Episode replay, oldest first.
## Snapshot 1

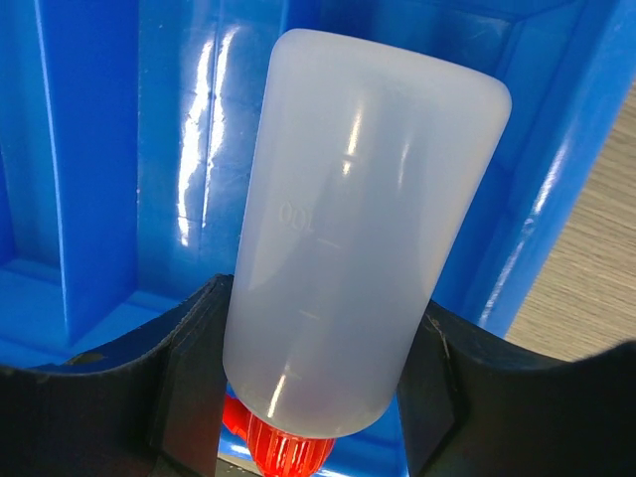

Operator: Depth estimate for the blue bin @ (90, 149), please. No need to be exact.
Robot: 7 inches
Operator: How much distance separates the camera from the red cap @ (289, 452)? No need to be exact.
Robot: 5 inches
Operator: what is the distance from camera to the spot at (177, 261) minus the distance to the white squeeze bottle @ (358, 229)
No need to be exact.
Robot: 5 inches
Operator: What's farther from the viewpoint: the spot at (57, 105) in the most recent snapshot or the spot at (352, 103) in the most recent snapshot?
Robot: The spot at (57, 105) in the most recent snapshot
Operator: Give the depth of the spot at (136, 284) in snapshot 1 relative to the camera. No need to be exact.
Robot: 9 inches
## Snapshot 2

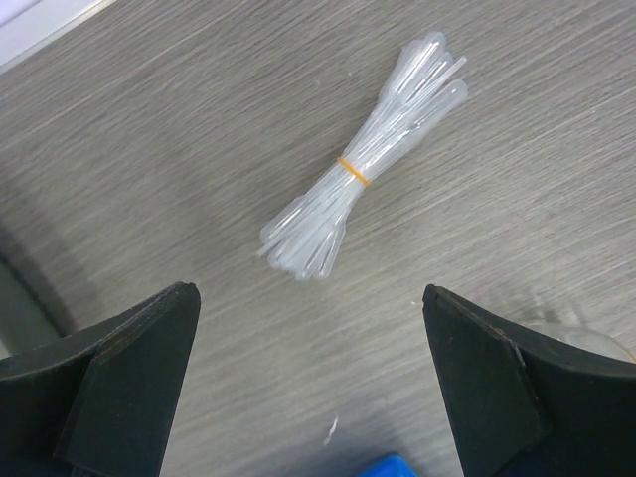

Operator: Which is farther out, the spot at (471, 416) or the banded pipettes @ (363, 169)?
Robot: The banded pipettes @ (363, 169)
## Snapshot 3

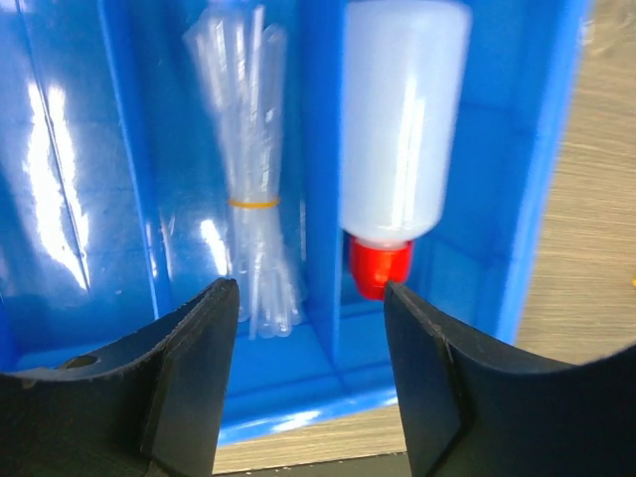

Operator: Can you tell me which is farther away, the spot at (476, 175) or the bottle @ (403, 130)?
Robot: The spot at (476, 175)
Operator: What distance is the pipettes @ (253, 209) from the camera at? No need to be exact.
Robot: 7 inches
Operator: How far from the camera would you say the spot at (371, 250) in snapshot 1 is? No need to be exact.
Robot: 4 inches
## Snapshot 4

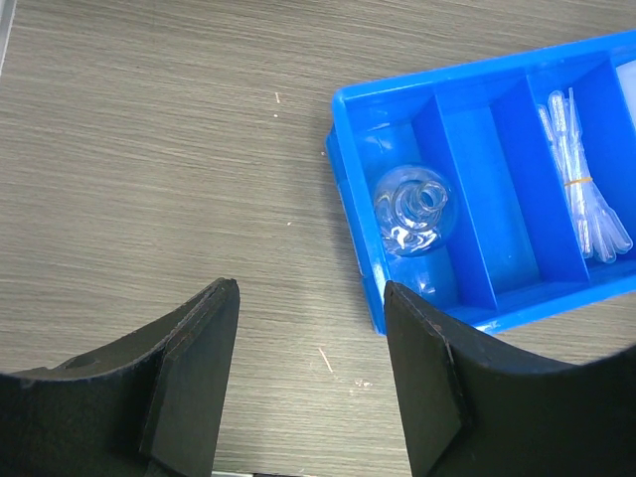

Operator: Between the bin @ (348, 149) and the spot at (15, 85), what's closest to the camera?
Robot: The bin @ (348, 149)
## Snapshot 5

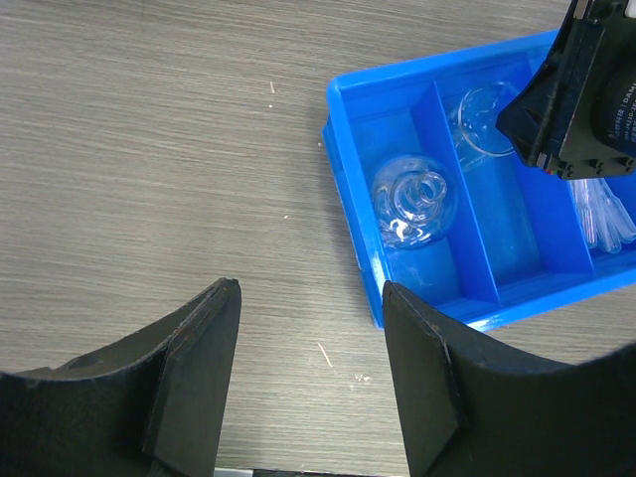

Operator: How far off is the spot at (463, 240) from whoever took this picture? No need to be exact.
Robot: 13 inches
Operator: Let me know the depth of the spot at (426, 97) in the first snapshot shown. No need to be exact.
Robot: 3 inches
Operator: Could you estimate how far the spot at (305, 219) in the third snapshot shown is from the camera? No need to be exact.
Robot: 9 inches
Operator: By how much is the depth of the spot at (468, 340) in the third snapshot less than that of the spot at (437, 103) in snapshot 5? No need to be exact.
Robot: 9 inches
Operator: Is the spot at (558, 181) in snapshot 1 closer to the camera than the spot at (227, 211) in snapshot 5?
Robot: Yep
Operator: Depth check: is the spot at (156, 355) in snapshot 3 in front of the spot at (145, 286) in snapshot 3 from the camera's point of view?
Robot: Yep
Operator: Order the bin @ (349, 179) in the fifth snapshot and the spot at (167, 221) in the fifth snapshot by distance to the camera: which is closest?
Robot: The bin @ (349, 179) in the fifth snapshot
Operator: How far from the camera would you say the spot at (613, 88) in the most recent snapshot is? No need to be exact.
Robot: 8 inches
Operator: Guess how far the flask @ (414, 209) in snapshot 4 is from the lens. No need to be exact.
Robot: 12 inches
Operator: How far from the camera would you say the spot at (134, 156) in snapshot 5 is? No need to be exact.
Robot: 13 inches
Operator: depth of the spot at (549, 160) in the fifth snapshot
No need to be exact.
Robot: 9 inches
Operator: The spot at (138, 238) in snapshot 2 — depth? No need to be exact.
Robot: 11 inches
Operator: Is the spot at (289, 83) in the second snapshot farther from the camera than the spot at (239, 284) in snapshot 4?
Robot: Nope
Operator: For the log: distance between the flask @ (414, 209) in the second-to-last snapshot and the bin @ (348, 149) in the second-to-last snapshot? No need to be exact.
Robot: 3 inches
